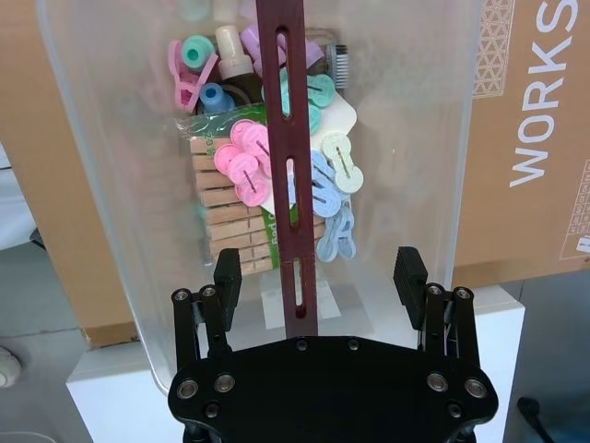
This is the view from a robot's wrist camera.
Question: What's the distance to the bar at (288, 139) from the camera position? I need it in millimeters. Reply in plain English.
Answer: The z-distance from the camera to the bar at (288, 139) is 160 mm.

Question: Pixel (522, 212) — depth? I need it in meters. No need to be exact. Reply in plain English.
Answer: Pixel (522, 212) is at a depth of 0.40 m.

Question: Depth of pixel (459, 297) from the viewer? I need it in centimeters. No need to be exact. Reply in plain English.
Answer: The z-distance from the camera to pixel (459, 297) is 15 cm.

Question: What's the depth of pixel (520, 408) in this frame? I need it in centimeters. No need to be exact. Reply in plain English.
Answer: Measured from the camera, pixel (520, 408) is 128 cm away.

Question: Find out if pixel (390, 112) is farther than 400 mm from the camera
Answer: no

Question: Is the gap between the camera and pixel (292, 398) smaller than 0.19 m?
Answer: yes

